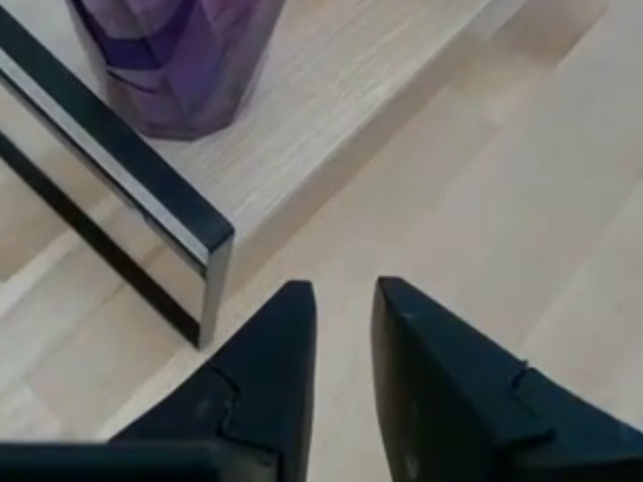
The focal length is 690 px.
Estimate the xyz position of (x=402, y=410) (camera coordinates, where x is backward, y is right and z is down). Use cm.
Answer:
(-8.9, 1.0, 2.1)

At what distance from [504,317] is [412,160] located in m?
0.113

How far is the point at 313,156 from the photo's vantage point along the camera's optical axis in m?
0.268

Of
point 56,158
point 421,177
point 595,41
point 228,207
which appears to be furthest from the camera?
point 595,41

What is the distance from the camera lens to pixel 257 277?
40.2 cm

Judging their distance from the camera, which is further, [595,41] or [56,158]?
[595,41]

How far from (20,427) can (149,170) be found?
0.204 metres

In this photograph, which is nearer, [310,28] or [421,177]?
[310,28]

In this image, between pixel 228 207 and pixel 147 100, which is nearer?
pixel 147 100

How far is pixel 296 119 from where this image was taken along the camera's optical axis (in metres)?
0.271

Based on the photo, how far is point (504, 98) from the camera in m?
0.476

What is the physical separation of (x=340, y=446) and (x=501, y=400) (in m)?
0.323

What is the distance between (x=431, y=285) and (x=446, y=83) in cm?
14.6

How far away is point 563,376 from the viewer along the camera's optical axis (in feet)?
1.362

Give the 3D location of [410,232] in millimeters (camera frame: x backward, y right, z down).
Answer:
(-429, 54, -6)

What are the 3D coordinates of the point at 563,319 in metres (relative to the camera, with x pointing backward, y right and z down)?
(-0.427, 0.145, 0.047)

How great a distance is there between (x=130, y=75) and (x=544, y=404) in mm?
177

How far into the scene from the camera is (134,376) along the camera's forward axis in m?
0.370

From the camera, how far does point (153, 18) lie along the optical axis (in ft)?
0.586

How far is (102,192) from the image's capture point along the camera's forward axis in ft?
1.317

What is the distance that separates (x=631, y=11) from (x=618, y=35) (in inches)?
1.11

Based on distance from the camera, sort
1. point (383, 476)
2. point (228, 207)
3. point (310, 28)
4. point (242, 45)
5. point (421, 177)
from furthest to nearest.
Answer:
point (421, 177)
point (383, 476)
point (310, 28)
point (228, 207)
point (242, 45)

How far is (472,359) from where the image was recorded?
0.078 meters
